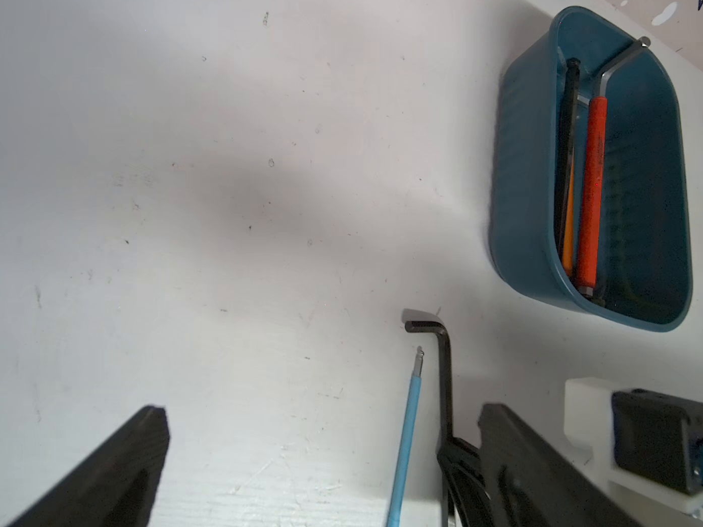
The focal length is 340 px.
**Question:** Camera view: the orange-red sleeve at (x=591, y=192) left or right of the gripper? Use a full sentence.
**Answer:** To center on the orange-red sleeve at (x=591, y=192), the arm must translate right.

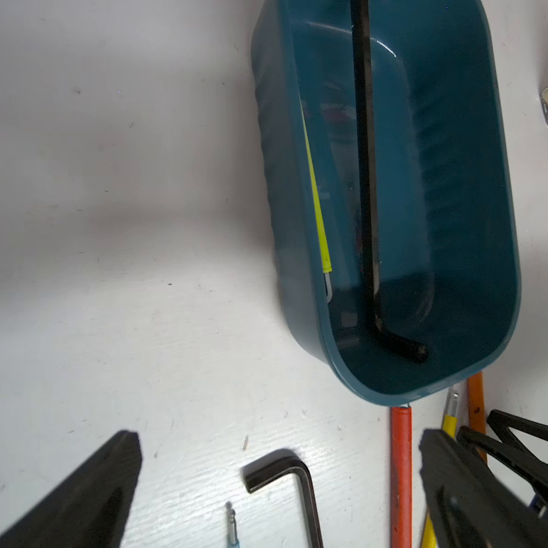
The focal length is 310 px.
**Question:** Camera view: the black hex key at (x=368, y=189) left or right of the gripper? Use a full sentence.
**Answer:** To center on the black hex key at (x=368, y=189), the arm must translate right.

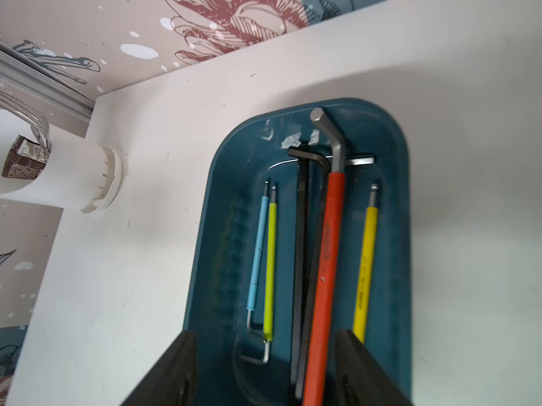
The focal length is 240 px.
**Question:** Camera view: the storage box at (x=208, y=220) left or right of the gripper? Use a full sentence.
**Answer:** To center on the storage box at (x=208, y=220), the arm must translate left.

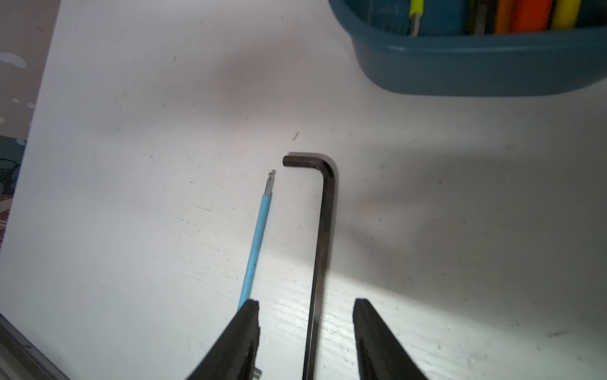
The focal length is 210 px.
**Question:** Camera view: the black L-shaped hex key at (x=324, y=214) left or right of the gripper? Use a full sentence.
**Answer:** To center on the black L-shaped hex key at (x=324, y=214), the arm must translate right.

